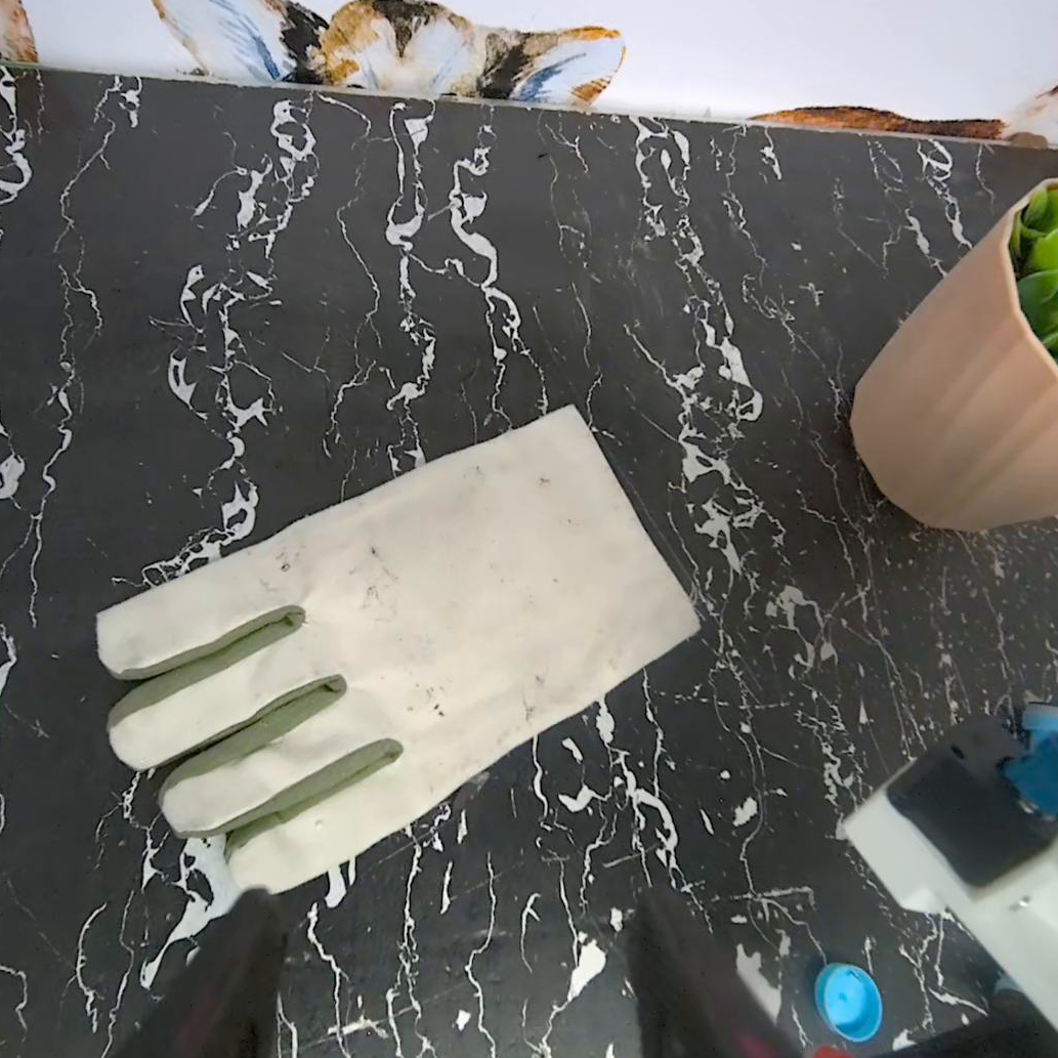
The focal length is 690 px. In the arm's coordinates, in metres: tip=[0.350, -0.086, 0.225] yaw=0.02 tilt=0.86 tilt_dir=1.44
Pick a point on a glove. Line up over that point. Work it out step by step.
Glove: at (345, 665)
Going straight down, the gripper lands at: (379, 865)
Gap right in the picture ≈ -0.018 m
Gap up in the picture ≈ 0.076 m
Picture right, in the arm's axes = (cos(yaw), sin(yaw)) = (cos(0.02), sin(0.02)) = (1.000, 0.020)
Picture up, in the arm's axes = (-sin(yaw), cos(yaw)) = (-0.020, 1.000)
Move = gap right × picture right + gap up × picture up = -0.018 × (1.000, 0.020) + 0.076 × (-0.020, 1.000) = (-0.020, 0.076) m
Goal = tip + move = (0.350, -0.086) + (-0.020, 0.076) = (0.330, -0.010) m
Length of the move = √((-0.020)² + 0.076²) = 0.079 m
Lined up already (within 0.02 m)? 0.079 ≥ 0.02, so no
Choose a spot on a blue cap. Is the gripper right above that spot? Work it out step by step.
Blue cap: at (844, 989)
Going straight down, the gripper lands at: (379, 865)
Gap right in the picture ≈ 0.204 m
Gap up in the picture ≈ -0.048 m
Picture right, in the arm's axes = (cos(yaw), sin(yaw)) = (cos(0.02), sin(0.02)) = (1.000, 0.020)
Picture up, in the arm's axes = (-sin(yaw), cos(yaw)) = (-0.020, 1.000)
Move = gap right × picture right + gap up × picture up = 0.204 × (1.000, 0.020) + (-0.048) × (-0.020, 1.000) = (0.205, -0.044) m
Goal = tip + move = (0.350, -0.086) + (0.205, -0.044) = (0.555, -0.130) m
Length of the move = √(0.205² + (-0.044)²) = 0.210 m
Lined up (within 0.02 m)? 0.210 ≥ 0.02, so no
